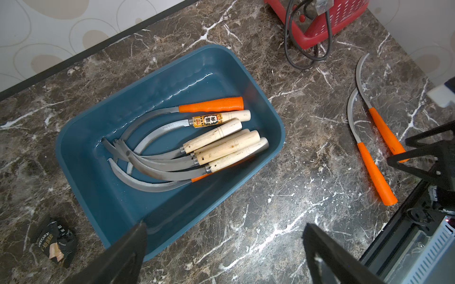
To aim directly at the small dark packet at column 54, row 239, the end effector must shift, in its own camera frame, down.
